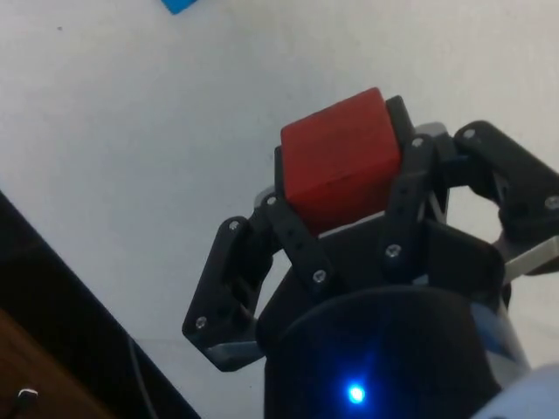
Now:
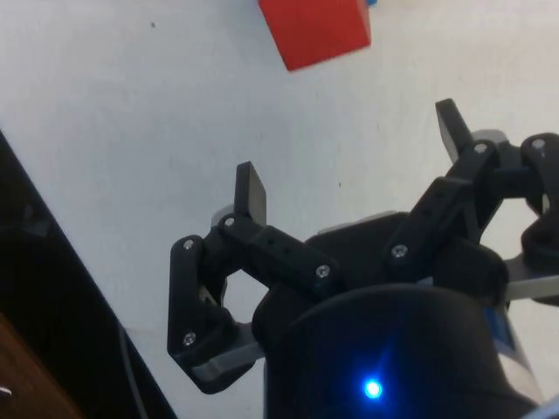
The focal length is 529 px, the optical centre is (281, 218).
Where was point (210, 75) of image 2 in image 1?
[125, 68]
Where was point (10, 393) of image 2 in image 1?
[36, 393]
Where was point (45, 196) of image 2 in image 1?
[14, 201]
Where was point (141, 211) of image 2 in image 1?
[100, 205]
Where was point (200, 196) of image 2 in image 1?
[148, 184]
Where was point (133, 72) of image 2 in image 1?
[57, 74]
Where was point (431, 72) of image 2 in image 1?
[323, 36]
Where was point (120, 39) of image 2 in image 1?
[38, 46]
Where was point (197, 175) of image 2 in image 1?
[140, 164]
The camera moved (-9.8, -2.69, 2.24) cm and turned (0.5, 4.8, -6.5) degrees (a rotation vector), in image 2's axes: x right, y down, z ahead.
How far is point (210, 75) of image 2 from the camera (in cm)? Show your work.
In image 1: (125, 68)
Lens distortion: small
Without the rotation = (125, 68) rotated by (-0.5, -4.8, 6.5) degrees = (95, 49)
Parallax in x = 95 - 210 = -115 px
Pixels from centre = 95 - 281 = -186 px
Depth = (focal length * move right - pixels from centre * move ahead) / parallax = (529 * (-9.8) - (-186) * 2.24) / (-115) = (-5184.2 - (-416.64)) / (-115) = -4767.56 / (-115) = 41.5 cm
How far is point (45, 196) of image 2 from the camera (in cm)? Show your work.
In image 1: (14, 201)
Lens distortion: small
Without the rotation = (14, 201) rotated by (-0.5, -4.8, 6.5) degrees = (-40, 171)
Parallax in x = -40 - 45 = -85 px
Pixels from centre = -40 - 281 = -321 px
Depth = (focal length * move right - pixels from centre * move ahead) / parallax = (529 * (-9.8) - (-321) * 2.24) / (-85) = (-5184.2 - (-719.04)) / (-85) = -4465.16 / (-85) = 52.5 cm
